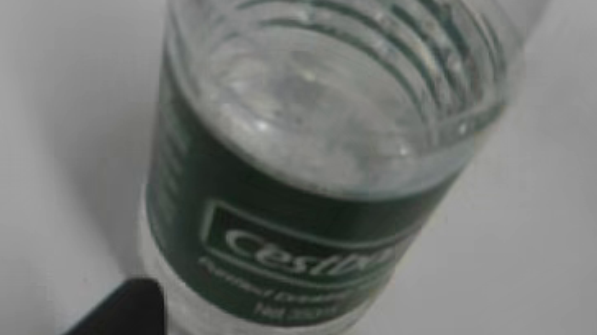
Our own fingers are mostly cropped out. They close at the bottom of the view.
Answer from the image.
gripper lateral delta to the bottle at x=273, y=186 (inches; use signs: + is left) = 0.6
